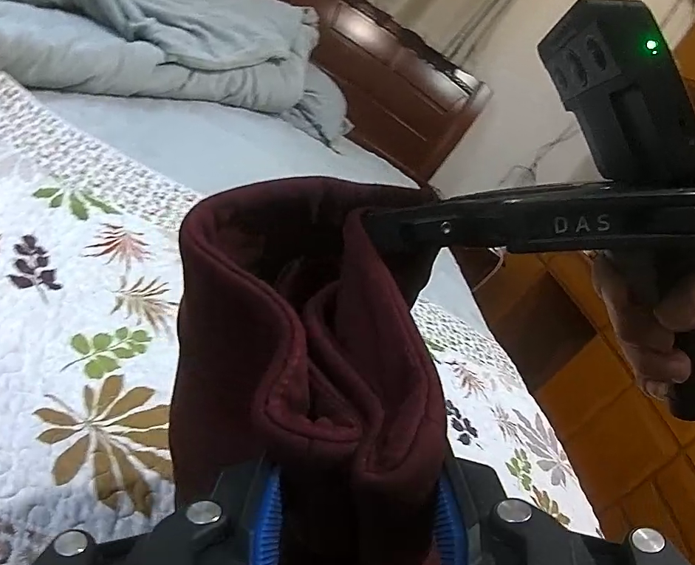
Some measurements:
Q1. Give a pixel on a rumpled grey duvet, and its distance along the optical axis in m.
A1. [99, 21], 0.9 m

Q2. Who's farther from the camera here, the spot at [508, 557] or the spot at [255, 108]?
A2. The spot at [255, 108]

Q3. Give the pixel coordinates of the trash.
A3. Not in this picture

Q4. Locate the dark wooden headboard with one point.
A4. [358, 51]

